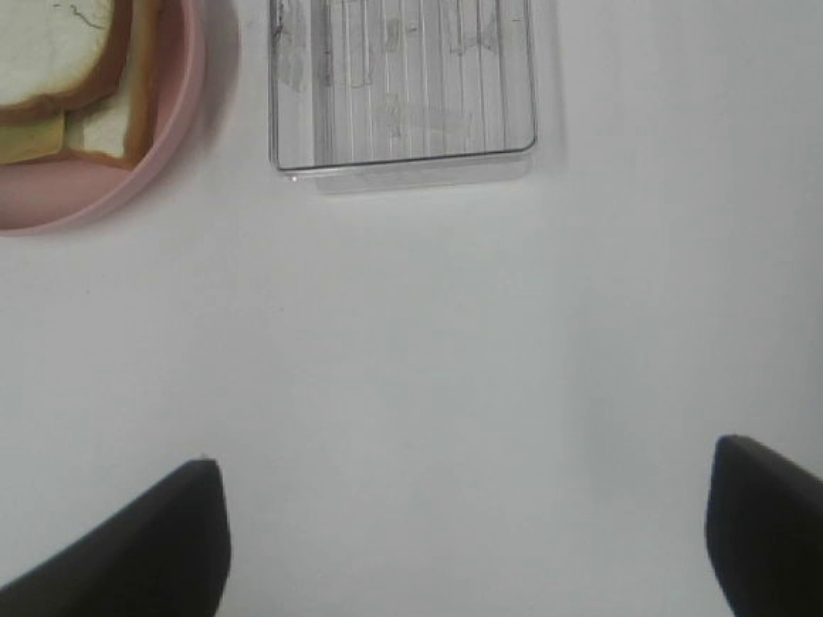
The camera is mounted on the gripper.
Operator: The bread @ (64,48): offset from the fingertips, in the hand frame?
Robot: I can touch the bread @ (64,48) with my fingertips by moving 190 mm left, 68 mm up and 288 mm forward.
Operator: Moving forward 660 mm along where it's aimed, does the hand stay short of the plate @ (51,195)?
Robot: no
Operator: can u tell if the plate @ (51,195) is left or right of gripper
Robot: To grasp the plate @ (51,195), the jaws have to slide left.
